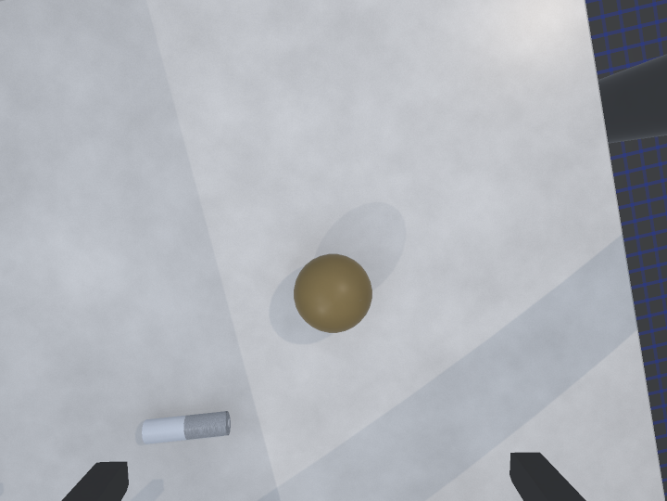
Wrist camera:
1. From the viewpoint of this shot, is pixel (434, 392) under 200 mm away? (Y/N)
N
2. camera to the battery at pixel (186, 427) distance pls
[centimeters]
Around 39.5 cm
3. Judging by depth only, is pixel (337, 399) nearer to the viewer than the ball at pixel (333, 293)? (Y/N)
N
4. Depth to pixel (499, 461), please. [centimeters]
Around 42.2 cm
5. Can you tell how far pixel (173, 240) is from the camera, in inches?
Around 15.5 in
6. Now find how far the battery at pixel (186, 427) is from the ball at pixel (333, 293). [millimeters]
Around 164 mm
